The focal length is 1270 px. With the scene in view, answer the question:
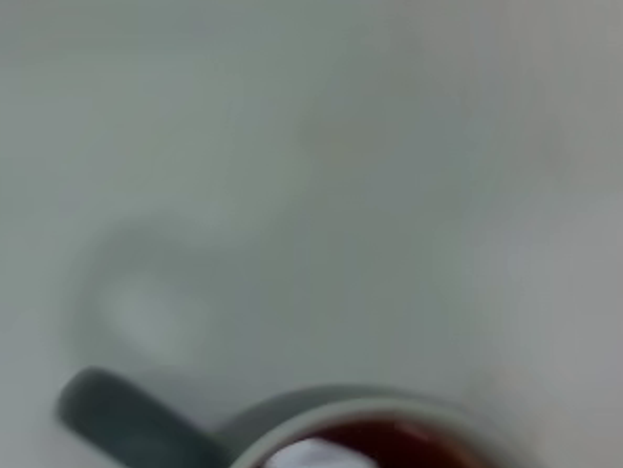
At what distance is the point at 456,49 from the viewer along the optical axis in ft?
1.168

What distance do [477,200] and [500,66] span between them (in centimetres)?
3.9

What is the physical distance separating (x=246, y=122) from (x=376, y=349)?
70mm

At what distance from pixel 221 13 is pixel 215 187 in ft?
0.164

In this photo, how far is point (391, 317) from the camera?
0.338 meters

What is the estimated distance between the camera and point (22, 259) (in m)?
0.328

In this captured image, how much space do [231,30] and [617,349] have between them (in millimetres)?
134

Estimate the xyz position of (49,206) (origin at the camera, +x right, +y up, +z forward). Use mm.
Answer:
(-69, 7, 332)

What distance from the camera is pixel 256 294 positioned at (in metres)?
0.334

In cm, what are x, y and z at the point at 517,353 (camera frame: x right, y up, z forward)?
(5.4, -3.1, 34.0)

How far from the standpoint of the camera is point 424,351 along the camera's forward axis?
1.106 ft

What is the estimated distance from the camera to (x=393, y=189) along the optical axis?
1.133ft

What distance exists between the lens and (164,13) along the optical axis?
0.348m

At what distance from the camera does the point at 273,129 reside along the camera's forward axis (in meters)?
0.345

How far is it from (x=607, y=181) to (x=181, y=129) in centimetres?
11.6

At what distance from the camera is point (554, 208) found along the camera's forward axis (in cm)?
35.0

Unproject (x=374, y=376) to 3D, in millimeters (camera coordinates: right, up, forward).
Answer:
(16, -37, 334)
